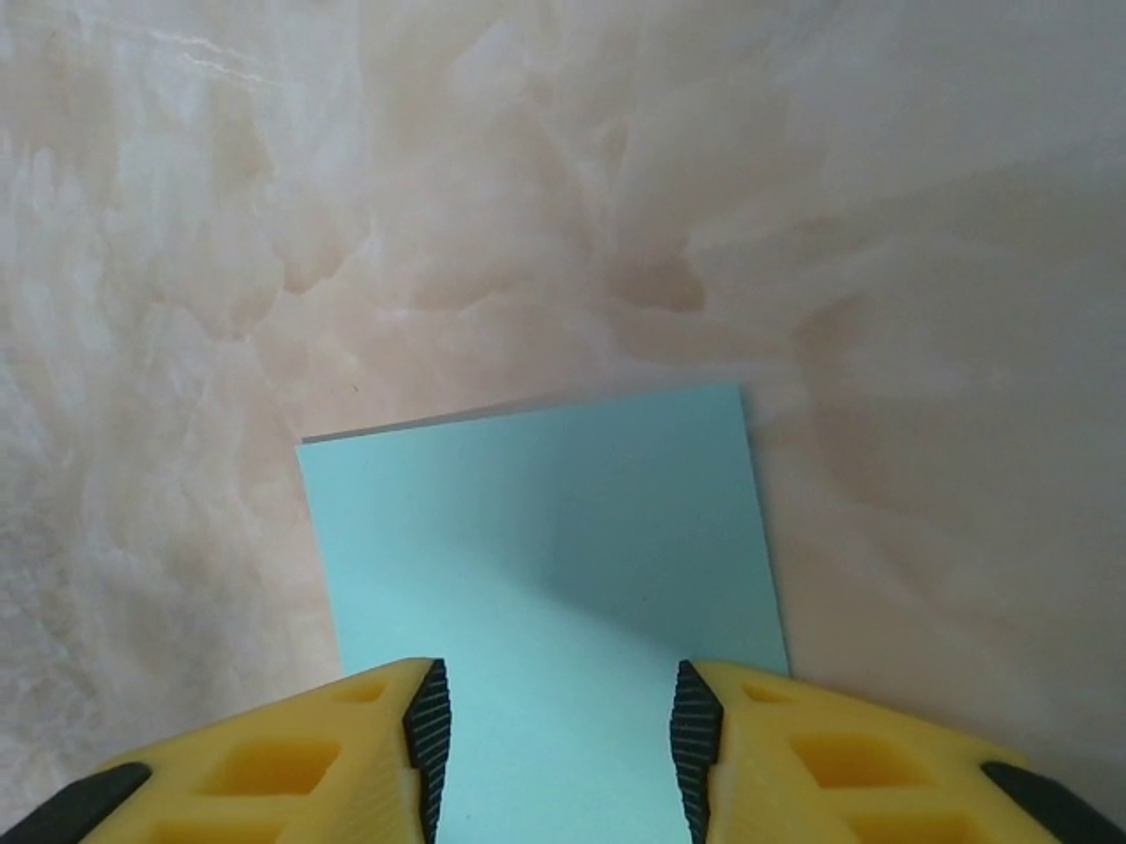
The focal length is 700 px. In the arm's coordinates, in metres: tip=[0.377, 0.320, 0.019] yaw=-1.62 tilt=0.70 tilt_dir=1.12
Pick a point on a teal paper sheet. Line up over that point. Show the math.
Teal paper sheet: pixel (569, 552)
Where the gripper would land: (609, 660)
Gap right in the picture ≈ -0.008 m
Gap up in the picture ≈ 0.015 m
Picture right, in the arm's axes = (cos(yaw), sin(yaw)) = (cos(-1.62), sin(-1.62)) = (-0.049, -0.999)
Picture up, in the arm's axes = (-sin(yaw), cos(yaw)) = (0.999, -0.049)
Move = gap right · picture right + gap up · picture up = -0.008 · (-0.049, -0.999) + 0.015 · (0.999, -0.049) = (0.015, 0.007) m
Goal = tip + move = (0.377, 0.320) + (0.015, 0.007) = (0.392, 0.327) m
Distance to move = √(0.015² + 0.007²) = 0.017 m
Lined up to begin with (within 0.02 m)? 0.017 < 0.02, so yes
